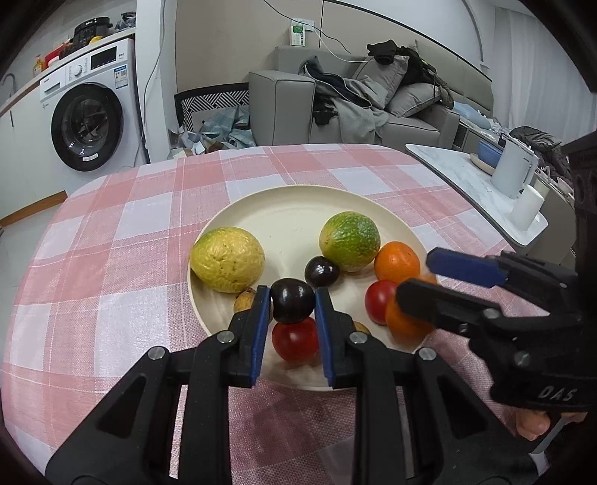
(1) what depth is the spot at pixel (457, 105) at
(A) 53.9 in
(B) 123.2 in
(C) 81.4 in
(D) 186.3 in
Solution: A
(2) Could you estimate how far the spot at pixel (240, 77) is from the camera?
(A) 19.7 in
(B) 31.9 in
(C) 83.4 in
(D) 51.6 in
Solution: D
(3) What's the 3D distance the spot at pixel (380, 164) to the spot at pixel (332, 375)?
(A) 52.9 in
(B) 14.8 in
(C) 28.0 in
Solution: B
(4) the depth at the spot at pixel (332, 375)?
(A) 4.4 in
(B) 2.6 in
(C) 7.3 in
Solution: B
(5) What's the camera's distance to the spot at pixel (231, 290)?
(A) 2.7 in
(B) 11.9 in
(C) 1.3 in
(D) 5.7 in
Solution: D
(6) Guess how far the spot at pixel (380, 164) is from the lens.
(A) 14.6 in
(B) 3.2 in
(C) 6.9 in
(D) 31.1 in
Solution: A
